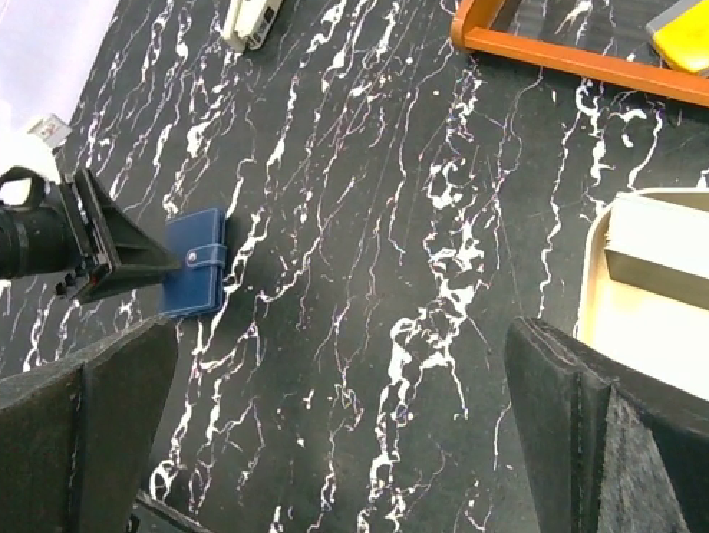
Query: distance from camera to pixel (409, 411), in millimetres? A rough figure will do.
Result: 419
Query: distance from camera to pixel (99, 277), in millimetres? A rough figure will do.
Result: 473
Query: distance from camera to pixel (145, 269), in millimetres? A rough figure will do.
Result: 509
